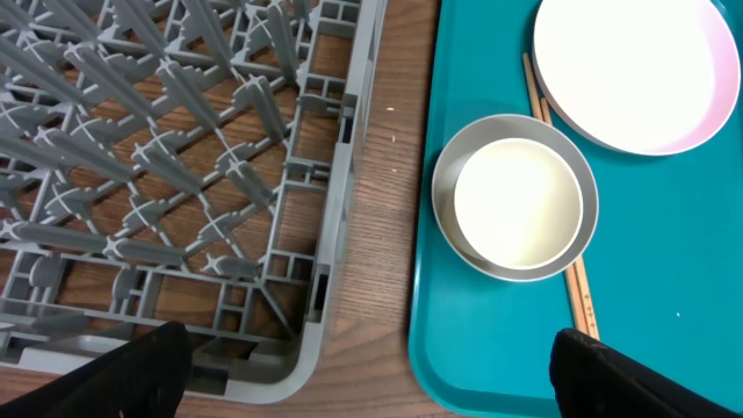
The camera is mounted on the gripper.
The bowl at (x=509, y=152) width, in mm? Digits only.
119
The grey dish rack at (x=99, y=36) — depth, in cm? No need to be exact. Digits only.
29
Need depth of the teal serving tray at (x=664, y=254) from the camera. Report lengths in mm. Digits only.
314
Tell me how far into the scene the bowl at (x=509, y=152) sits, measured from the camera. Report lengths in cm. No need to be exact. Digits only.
22
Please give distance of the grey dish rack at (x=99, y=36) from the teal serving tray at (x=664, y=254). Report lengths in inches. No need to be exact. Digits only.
19
